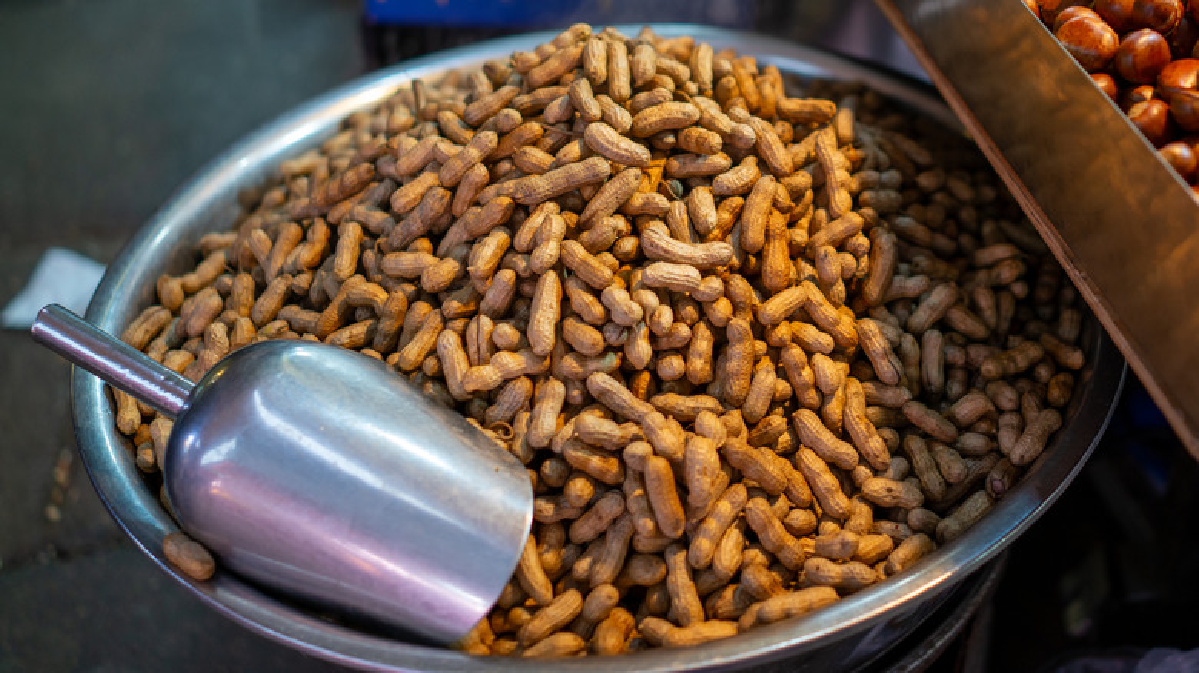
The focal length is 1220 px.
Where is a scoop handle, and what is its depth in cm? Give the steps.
Position in the image: (111, 360)
Endpoints: (37, 317), (185, 401)
Span in pixels = √((185 − 37)² + (401 − 317)²) = 170 px
Physical span ≈ 9.0 cm
Distance from the camera = focal length × physical span ÷ span in pixels = 1220 × 9.0 ÷ 170 = 64.6 cm
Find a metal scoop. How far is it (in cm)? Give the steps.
Position in the image: (328, 480)
Endpoints: (33, 328), (512, 567)
Span in pixels = √((512 − 33)² + (567 − 328)²) = 535 px
Physical span ≈ 27.4 cm
Distance from the camera = focal length × physical span ÷ span in pixels = 1220 × 27.4 ÷ 535 = 62.5 cm
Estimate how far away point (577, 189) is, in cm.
74.4
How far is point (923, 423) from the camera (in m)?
0.74
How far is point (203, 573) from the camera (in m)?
0.62
